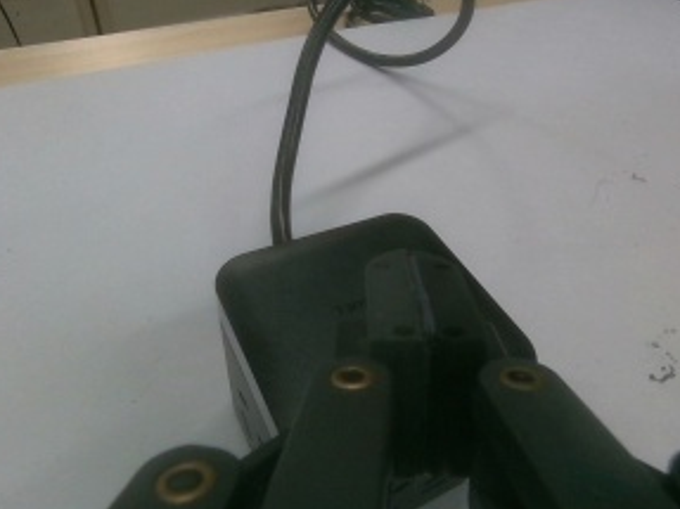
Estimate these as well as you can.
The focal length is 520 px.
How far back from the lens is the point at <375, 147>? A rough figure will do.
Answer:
approx. 11 inches
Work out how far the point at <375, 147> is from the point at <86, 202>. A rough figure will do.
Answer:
approx. 5 inches
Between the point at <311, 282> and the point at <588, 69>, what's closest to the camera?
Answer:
the point at <311, 282>
